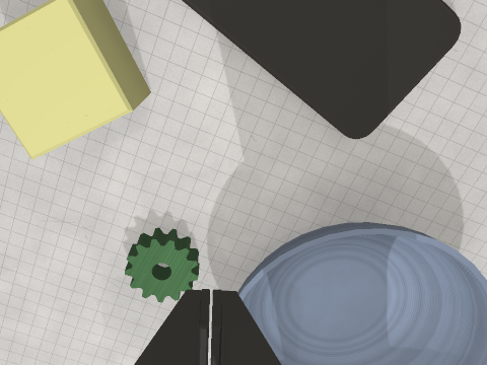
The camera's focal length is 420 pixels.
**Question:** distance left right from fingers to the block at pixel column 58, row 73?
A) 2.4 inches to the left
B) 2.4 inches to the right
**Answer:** A) 2.4 inches to the left

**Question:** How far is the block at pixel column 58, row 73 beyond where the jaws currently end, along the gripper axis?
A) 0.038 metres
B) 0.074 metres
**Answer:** B) 0.074 metres

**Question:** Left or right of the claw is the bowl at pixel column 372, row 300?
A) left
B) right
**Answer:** B) right

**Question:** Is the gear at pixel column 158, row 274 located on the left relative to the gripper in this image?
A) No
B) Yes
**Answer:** B) Yes

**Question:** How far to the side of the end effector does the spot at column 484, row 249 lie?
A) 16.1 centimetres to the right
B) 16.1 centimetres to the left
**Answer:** A) 16.1 centimetres to the right

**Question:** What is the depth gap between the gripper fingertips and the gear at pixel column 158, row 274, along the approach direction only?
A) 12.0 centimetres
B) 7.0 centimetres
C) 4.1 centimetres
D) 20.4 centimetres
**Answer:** A) 12.0 centimetres

